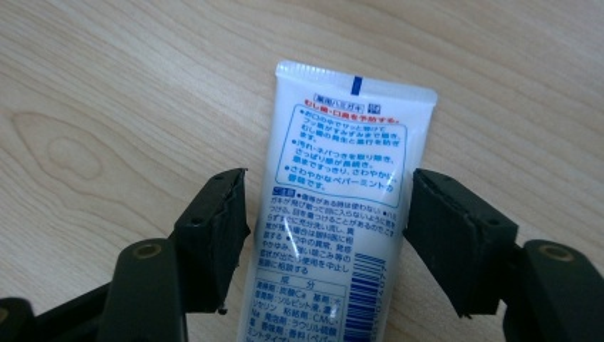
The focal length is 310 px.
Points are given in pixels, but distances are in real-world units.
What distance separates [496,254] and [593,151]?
0.094m

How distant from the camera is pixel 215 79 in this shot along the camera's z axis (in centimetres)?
12.7

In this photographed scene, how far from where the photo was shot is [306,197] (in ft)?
0.303

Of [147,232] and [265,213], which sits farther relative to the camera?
[147,232]

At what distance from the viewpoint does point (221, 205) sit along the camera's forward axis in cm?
7.5

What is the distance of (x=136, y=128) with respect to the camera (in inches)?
4.90

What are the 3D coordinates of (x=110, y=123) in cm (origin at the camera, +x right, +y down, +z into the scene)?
(-7.8, -1.9, 12.5)

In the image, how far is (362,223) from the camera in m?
0.091

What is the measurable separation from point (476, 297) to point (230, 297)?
8.2 cm

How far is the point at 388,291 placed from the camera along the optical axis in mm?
106

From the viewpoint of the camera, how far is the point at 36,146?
0.124 meters

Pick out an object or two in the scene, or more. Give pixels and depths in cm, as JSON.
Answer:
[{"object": "wooden table", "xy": [106, 91], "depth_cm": 12.7}, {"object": "white tube", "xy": [335, 214], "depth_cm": 9.1}]

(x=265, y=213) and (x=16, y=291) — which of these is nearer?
(x=265, y=213)

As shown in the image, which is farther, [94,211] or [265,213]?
[94,211]

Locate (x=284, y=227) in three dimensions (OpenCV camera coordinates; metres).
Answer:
(-0.005, 0.017, 0.091)

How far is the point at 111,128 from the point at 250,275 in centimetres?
8.4

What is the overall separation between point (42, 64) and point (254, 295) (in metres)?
0.131

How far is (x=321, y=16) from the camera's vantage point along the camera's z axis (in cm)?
13.1
